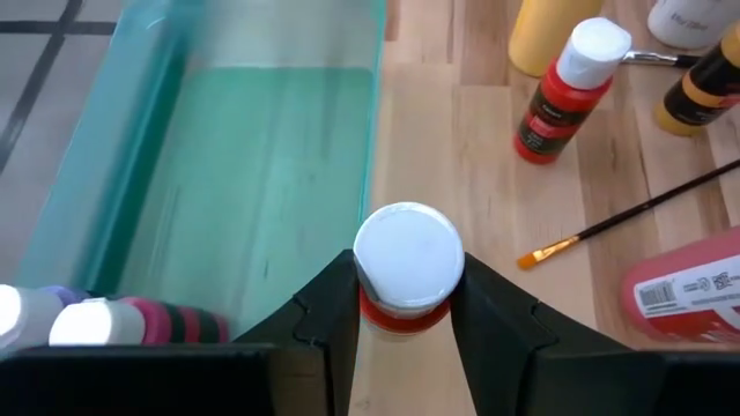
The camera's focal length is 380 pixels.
Give me the width of the white-capped red paint bottle @ (x=405, y=260), please. Use cm. Digits only. Answer: 2.6
I'd like the distance from the camera to the white-capped red paint bottle @ (x=405, y=260). Use cm. Digits only. Answer: 8.8
depth from camera for the translucent green tray @ (x=279, y=173)
Use cm. Digits only. Answer: 27.8
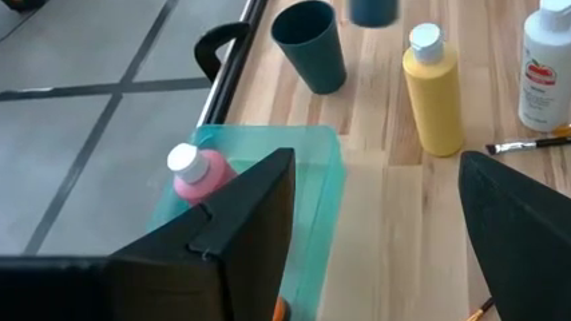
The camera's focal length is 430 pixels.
Give me the width of the dark round cup @ (x=313, y=47), please. Use cm. Digits only. Answer: 6.9
I'd like the distance from the camera to the dark round cup @ (x=313, y=47). Use cm. Digits only. Answer: 50.7
